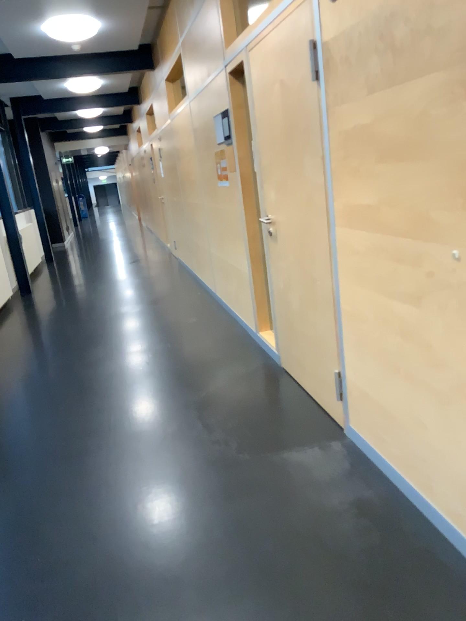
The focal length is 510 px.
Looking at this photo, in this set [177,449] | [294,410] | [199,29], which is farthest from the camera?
[199,29]

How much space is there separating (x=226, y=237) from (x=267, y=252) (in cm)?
105

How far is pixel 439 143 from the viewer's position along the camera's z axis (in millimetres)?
1475

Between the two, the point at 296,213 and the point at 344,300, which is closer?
the point at 344,300

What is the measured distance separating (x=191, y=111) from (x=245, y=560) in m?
4.02

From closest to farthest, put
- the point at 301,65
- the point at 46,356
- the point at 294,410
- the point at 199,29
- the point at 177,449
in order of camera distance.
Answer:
the point at 301,65
the point at 177,449
the point at 294,410
the point at 199,29
the point at 46,356

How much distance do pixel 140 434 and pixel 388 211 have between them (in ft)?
6.01

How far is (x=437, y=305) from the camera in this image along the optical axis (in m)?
1.64

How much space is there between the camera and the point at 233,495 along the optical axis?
7.31 ft

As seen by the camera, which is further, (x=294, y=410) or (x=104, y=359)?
(x=104, y=359)

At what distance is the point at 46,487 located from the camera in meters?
2.46

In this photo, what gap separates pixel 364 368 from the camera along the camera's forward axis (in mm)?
2279

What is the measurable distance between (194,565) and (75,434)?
137 centimetres

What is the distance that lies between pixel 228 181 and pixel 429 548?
9.93ft

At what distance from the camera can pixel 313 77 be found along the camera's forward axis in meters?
2.20

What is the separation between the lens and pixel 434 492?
1.87 m

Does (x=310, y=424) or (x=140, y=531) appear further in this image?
(x=310, y=424)

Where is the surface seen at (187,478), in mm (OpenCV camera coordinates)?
(-211, 816, 2396)

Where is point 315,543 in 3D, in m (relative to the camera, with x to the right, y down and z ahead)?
(0.31, 0.89, 1.89)

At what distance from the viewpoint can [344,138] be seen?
2049mm

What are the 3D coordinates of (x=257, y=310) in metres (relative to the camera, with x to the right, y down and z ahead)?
(0.19, 0.05, 3.90)

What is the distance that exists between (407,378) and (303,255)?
1027 millimetres

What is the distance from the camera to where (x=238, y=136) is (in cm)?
372
